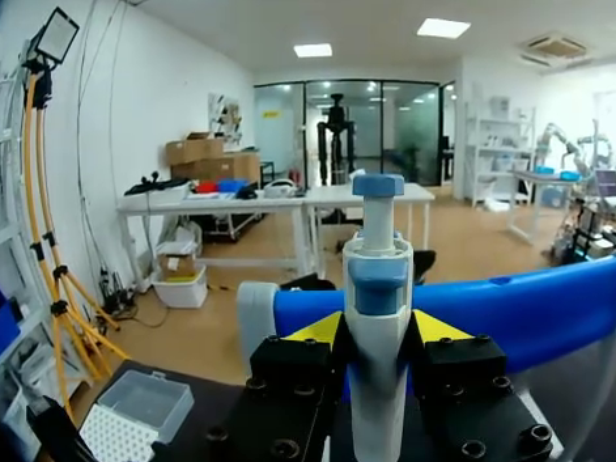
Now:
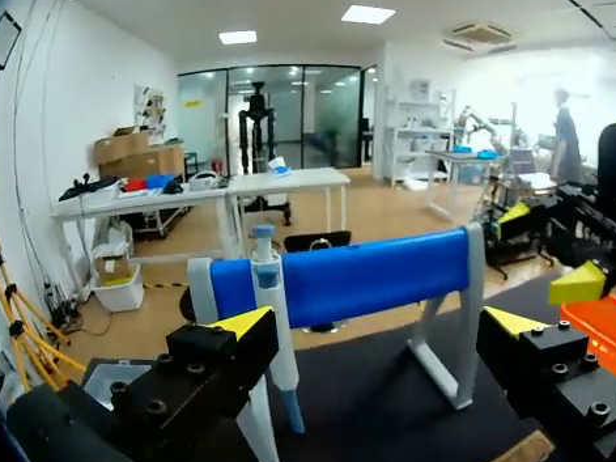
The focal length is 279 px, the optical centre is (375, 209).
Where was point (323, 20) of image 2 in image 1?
[398, 34]
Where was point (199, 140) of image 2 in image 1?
[276, 150]
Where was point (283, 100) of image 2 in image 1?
[362, 115]
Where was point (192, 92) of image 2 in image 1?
[270, 103]
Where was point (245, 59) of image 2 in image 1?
[321, 73]
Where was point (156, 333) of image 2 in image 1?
[215, 334]
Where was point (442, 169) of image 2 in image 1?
[523, 190]
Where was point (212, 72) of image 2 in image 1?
[289, 85]
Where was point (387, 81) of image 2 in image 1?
[466, 98]
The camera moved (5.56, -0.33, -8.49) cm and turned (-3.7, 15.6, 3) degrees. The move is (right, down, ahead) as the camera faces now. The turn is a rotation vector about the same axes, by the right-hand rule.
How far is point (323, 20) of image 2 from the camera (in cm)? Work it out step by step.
In image 1: (398, 34)
Lens distortion: too large to triangulate
Depth ≈ 323.5 cm
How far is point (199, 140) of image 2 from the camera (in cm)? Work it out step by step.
In image 1: (276, 150)
Lens distortion: too large to triangulate
Depth ≈ 472.6 cm
